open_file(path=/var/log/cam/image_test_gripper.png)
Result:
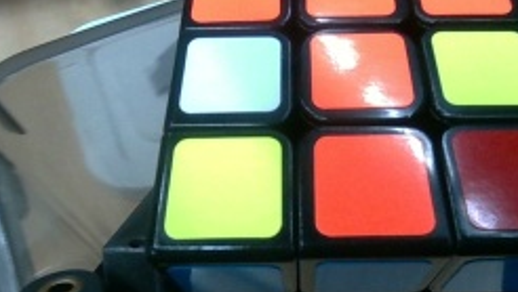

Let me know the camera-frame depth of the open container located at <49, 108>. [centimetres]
34.0cm

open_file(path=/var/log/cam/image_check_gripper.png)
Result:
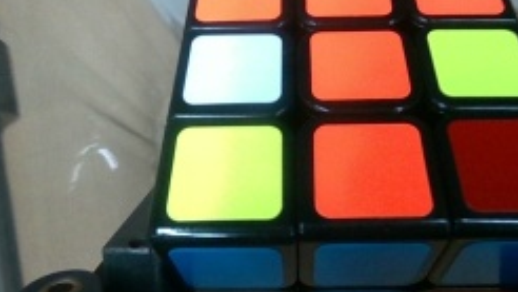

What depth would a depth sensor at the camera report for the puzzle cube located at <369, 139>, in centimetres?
7.1cm

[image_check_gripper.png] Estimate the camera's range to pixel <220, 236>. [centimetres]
6.6cm

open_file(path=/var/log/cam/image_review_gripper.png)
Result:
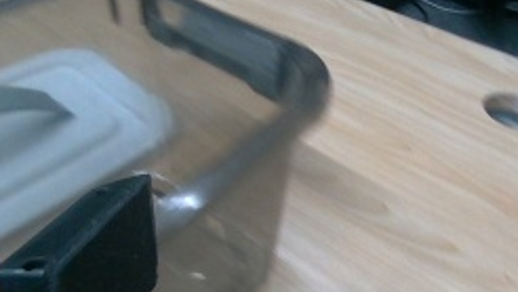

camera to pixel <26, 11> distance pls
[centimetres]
25.3cm

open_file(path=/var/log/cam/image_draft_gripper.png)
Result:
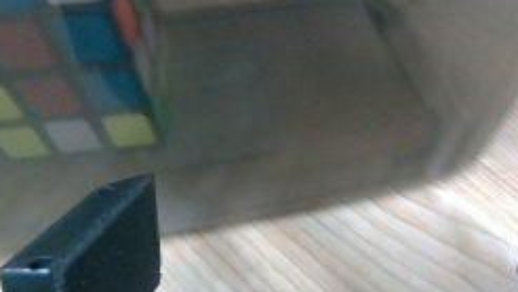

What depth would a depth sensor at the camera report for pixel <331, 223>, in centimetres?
14.7cm

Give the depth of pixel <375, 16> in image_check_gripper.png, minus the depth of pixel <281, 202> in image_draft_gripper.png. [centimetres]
-6.5cm

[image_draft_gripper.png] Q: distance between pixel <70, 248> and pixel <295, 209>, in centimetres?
9.4cm

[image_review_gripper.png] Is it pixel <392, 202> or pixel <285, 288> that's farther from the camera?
pixel <392, 202>

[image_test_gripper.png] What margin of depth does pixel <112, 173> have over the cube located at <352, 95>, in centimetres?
23.3cm

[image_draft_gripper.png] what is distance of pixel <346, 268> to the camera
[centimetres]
13.6cm

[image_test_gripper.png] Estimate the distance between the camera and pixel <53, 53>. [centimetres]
37.1cm

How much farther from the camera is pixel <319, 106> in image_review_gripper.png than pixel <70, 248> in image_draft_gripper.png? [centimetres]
10.4cm

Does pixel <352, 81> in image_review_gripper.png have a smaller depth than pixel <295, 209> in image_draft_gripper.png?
no

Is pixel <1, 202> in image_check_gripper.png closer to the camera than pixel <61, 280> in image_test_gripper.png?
no

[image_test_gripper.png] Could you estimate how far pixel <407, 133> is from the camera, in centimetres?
7.0cm

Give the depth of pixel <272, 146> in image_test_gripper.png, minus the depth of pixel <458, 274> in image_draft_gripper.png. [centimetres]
-6.0cm

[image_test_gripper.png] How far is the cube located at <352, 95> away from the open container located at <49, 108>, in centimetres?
31.3cm

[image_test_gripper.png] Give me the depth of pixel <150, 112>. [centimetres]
33.5cm

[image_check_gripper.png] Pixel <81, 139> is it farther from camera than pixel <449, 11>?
yes

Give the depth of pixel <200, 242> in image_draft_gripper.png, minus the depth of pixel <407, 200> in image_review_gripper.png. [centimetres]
-15.2cm

